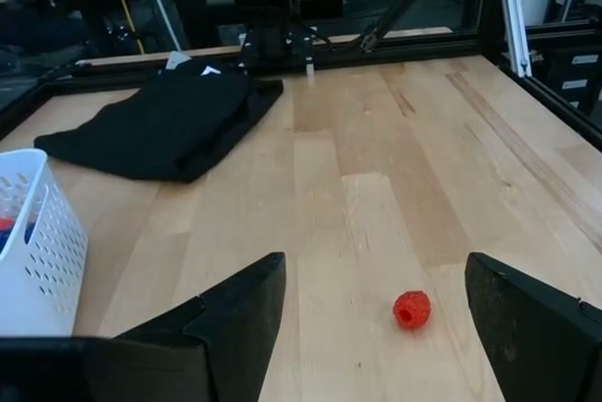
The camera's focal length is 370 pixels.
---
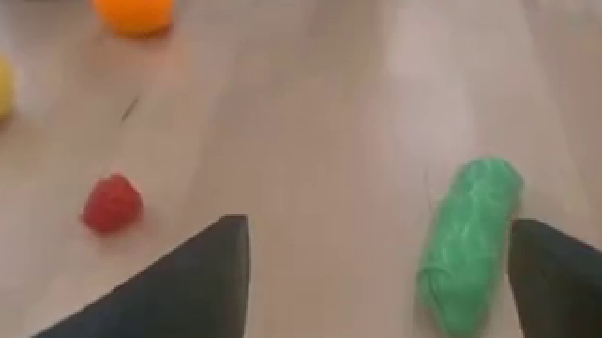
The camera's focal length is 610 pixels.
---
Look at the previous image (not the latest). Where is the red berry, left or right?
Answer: Right.
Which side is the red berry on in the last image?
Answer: Left.
